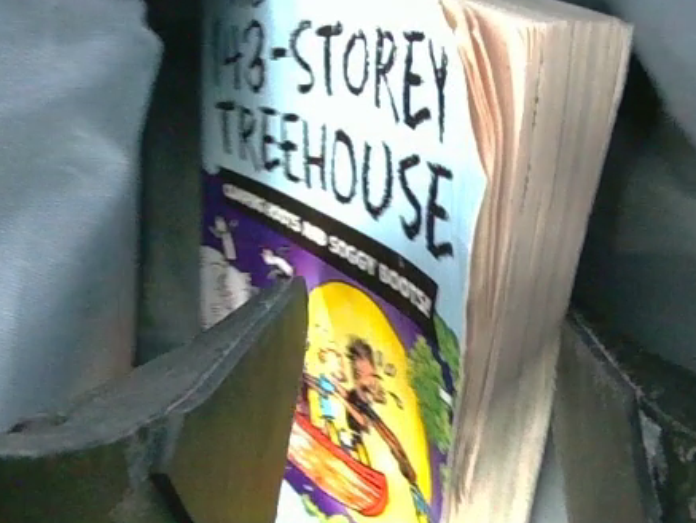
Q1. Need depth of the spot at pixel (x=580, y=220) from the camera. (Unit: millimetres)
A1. 114 mm

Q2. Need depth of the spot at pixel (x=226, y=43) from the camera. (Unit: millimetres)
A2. 162 mm

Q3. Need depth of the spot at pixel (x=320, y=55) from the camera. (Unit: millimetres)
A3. 135 mm

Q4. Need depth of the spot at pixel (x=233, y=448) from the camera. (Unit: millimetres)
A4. 103 mm

